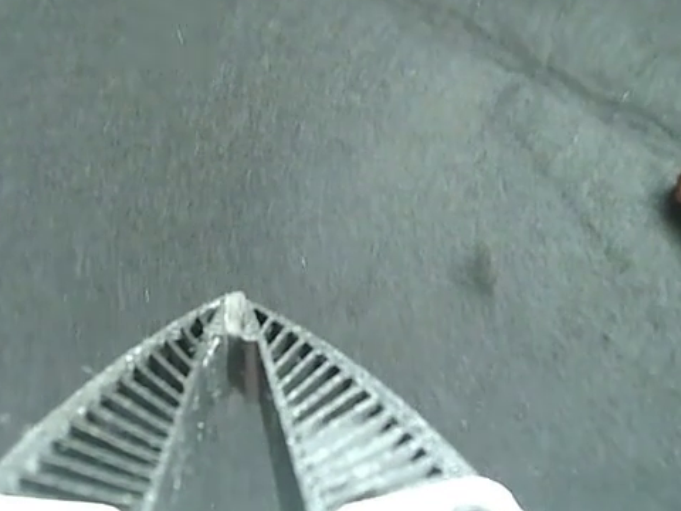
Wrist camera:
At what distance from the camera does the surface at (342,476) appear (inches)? 3.4
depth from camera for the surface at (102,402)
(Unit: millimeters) 95
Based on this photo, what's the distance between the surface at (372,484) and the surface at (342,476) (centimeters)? 0.4
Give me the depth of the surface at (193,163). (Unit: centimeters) 23.9
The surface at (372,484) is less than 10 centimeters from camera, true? Yes.
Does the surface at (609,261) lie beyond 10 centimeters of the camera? Yes.
